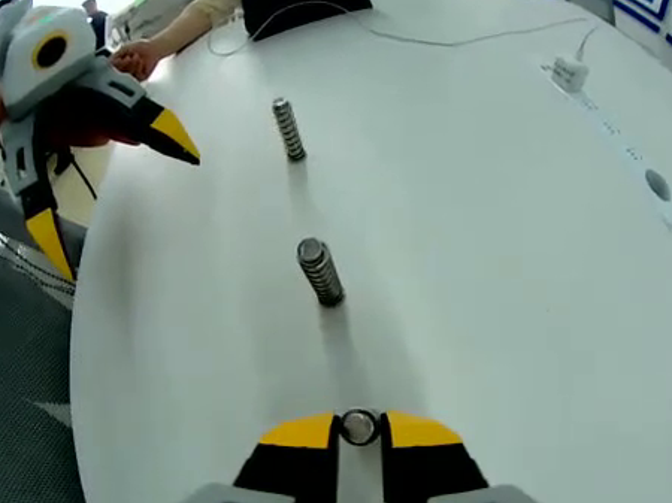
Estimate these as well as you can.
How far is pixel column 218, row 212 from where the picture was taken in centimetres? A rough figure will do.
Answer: Around 24 cm.
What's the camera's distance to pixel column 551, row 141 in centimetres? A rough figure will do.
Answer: 23 cm, roughly.
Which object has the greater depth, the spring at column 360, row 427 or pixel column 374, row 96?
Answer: Pixel column 374, row 96 is deeper.
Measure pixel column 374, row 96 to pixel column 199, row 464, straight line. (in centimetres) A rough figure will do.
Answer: It's about 34 cm.
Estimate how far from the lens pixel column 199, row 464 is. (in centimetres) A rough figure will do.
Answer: 15 cm, roughly.
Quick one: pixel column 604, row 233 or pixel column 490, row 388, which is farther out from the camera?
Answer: Pixel column 604, row 233 is more distant.
